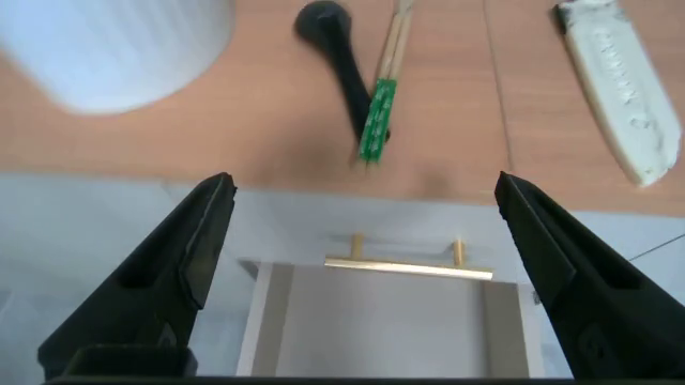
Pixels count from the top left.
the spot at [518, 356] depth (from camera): 17.3 in
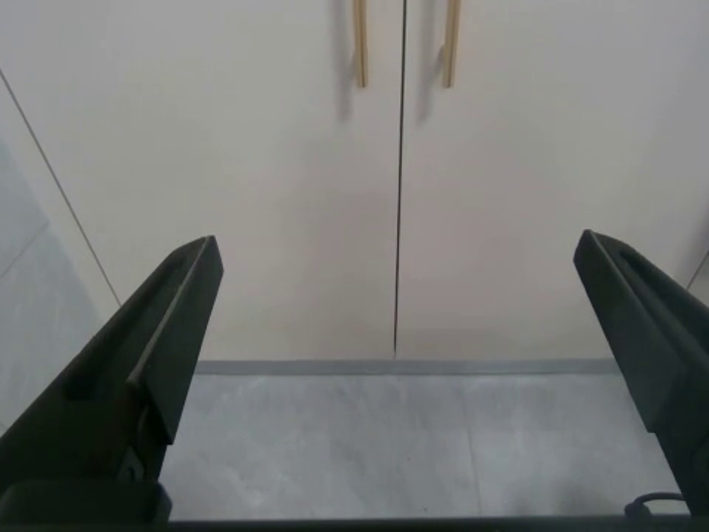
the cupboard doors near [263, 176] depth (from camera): 20.9 in
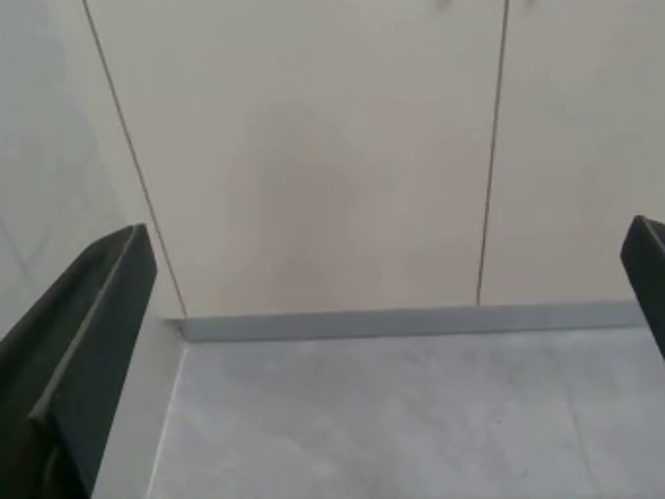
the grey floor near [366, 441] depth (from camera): 32.6 in
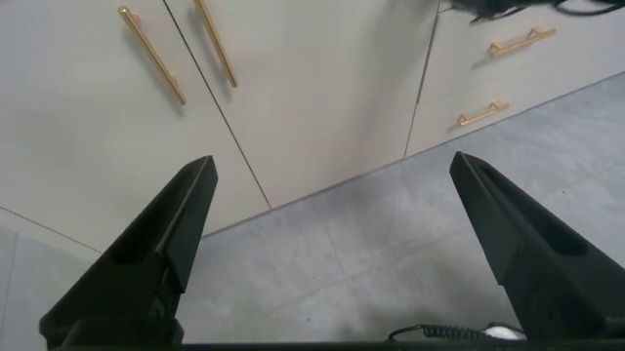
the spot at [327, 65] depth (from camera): 20.8 in
